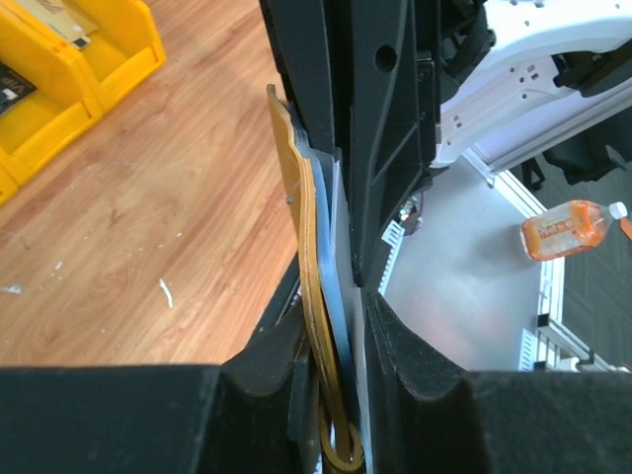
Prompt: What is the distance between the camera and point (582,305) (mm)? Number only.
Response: 2696

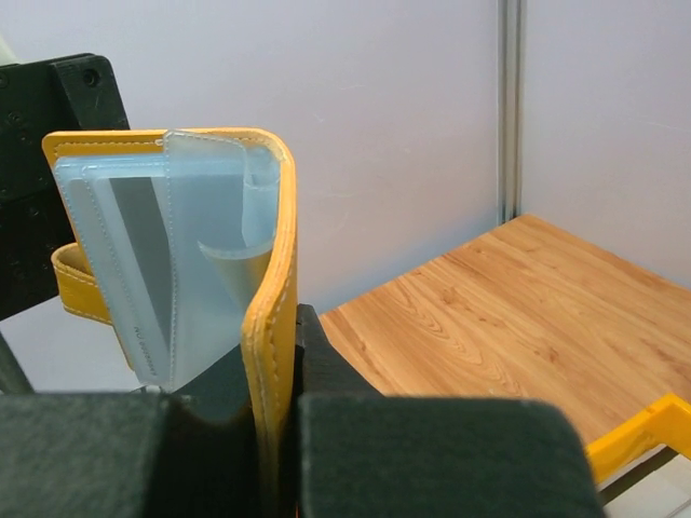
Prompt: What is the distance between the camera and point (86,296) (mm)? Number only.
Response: 164

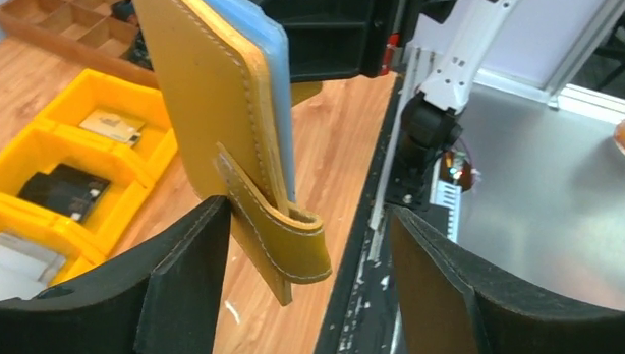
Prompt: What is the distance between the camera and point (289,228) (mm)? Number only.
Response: 117

